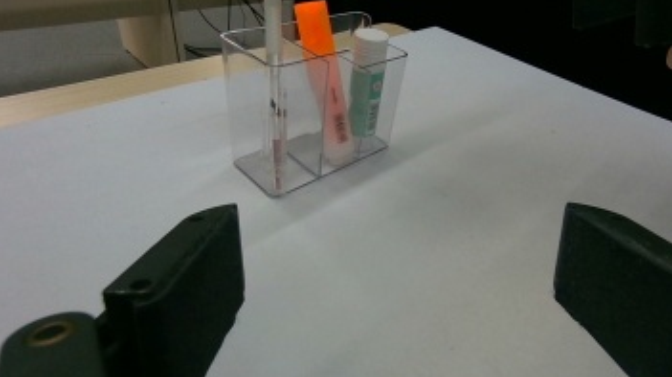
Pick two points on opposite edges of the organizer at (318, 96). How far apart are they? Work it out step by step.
Actual size ~ 13.1 cm
Edge pixels: (229, 117), (398, 91)
Size in pixels = sqrt((398 - 229)**2 + (117 - 91)**2) = 171 px
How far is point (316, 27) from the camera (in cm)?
29.5
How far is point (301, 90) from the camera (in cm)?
26.0
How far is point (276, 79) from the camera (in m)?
0.24
